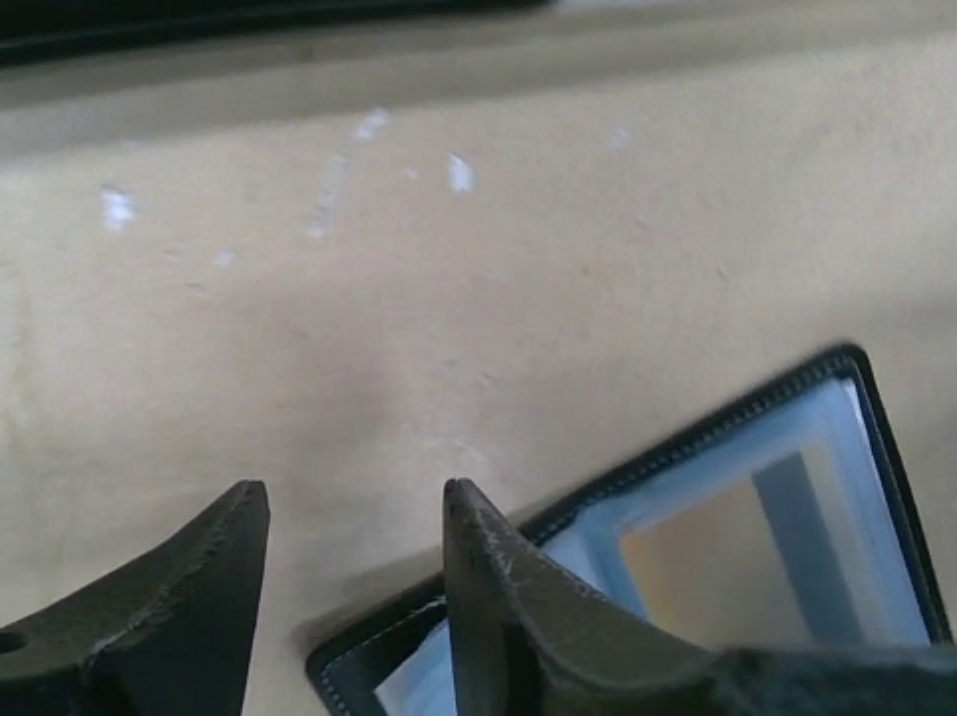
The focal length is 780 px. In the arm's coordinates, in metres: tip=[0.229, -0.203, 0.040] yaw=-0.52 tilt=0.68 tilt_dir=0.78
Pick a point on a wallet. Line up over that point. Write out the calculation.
Wallet: pixel (765, 528)
Going straight down, the gripper lands at: (332, 456)
Offset right in the picture ≈ 0.116 m
Offset up in the picture ≈ -0.027 m
Picture right, in the arm's axes = (cos(yaw), sin(yaw)) = (cos(-0.52), sin(-0.52)) = (0.868, -0.497)
Picture up, in the arm's axes = (-sin(yaw), cos(yaw)) = (0.497, 0.868)
Move = offset right × picture right + offset up × picture up = 0.116 × (0.868, -0.497) + (-0.027) × (0.497, 0.868) = (0.087, -0.081) m
New position = tip + move = (0.229, -0.203) + (0.087, -0.081) = (0.316, -0.284) m
Distance to move = √(0.087² + (-0.081)²) = 0.119 m
Already lined up (within 0.02 m)? 0.119 ≥ 0.02, so no
